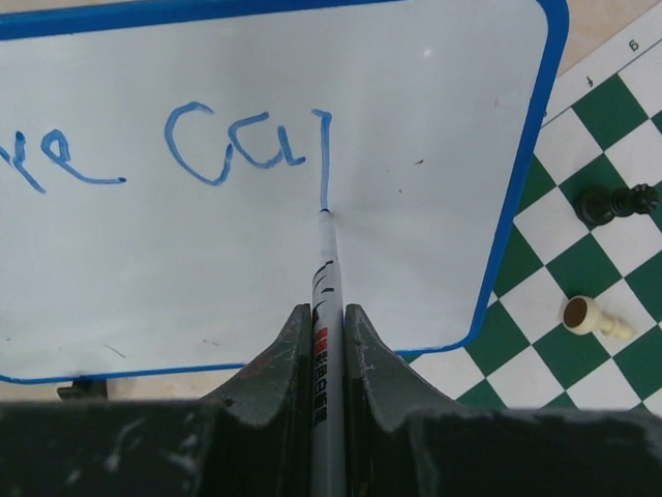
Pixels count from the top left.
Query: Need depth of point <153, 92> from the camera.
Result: 5.4 inches
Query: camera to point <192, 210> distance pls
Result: 7.1 inches
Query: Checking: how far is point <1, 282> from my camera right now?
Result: 8.2 inches
